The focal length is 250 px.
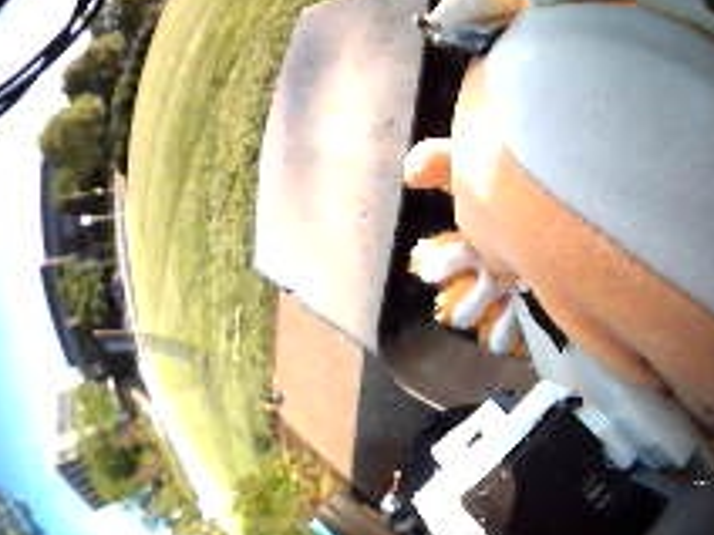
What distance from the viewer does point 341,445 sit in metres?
1.407

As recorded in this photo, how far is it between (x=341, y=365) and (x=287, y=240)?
37.30 inches

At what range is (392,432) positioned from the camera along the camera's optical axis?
112.4 centimetres

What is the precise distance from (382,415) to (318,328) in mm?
563

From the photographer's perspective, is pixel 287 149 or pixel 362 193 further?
pixel 287 149

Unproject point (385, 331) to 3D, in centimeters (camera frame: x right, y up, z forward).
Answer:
(2.3, -5.2, 20.3)

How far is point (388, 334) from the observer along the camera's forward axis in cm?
20.6

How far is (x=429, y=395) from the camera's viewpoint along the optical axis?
0.177 m

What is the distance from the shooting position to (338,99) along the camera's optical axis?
35.8cm

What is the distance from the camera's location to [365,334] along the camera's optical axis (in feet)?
1.327

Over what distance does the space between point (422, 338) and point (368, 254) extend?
0.172 m

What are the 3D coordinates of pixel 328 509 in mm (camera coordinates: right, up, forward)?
(-44, -336, 261)

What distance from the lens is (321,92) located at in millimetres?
376

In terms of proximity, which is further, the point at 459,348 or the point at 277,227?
the point at 277,227

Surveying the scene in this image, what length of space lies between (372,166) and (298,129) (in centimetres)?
18.1

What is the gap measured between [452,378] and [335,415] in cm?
144.1

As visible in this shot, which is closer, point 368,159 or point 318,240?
point 368,159

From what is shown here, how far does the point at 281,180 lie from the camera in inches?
18.50

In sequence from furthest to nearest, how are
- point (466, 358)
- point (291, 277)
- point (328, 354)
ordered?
point (328, 354), point (291, 277), point (466, 358)

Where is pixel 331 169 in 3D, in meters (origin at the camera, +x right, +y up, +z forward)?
(-0.039, 0.152, 0.388)

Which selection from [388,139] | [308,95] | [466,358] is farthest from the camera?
[308,95]

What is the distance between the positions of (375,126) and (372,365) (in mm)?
1026

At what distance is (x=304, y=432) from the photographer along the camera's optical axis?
1.652 metres
